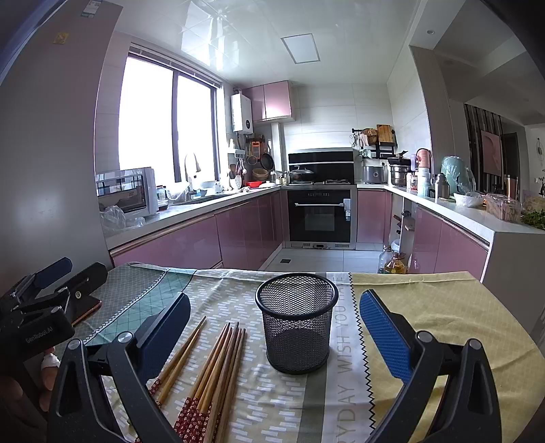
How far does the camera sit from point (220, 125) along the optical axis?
2258 millimetres

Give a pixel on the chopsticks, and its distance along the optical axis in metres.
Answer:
(218, 371), 0.210 metres

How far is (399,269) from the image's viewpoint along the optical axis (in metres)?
1.39

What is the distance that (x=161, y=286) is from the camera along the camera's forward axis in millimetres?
420

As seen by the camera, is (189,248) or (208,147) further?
(208,147)

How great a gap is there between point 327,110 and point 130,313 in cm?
304.8

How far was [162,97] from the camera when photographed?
4.572 ft

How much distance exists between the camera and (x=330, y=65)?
5.859 ft

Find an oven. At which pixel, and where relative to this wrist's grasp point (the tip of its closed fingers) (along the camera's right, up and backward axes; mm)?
(320, 218), offset (554, 242, -2306)

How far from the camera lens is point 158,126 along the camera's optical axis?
4.700 feet

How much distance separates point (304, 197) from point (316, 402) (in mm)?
2351

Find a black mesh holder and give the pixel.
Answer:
(297, 327)

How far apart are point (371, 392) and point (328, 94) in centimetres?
316.7

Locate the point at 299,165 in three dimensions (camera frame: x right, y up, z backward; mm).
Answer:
(344, 950, -2715)

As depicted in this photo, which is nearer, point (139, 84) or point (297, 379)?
point (297, 379)

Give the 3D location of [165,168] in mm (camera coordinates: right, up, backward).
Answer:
(-961, 600, -1607)

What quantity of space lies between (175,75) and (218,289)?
2.17 m

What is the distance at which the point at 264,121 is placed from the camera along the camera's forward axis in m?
2.60

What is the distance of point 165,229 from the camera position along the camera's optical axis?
2.791ft

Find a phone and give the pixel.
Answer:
(85, 308)

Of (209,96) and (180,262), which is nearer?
(180,262)
